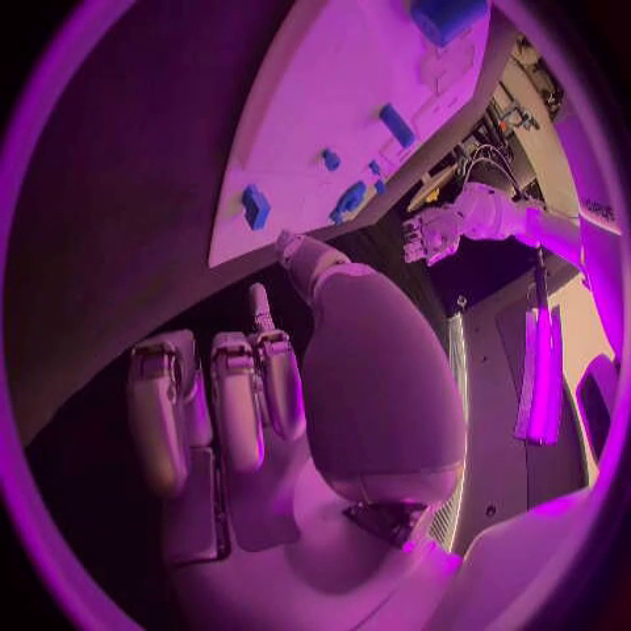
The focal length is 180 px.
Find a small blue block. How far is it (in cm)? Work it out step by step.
Pixel: (257, 209)
Endpoints: (252, 184), (261, 228)
Size in the image = √((261 - 252)² + (228 - 184)²) = 45 px
Real size ≈ 3.3 cm
Depth = focal length · real size / size in the image = 180 · 3.3 / 45 = 13.2 cm
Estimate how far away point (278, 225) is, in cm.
22.1
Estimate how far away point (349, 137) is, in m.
0.14
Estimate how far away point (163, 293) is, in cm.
15.8
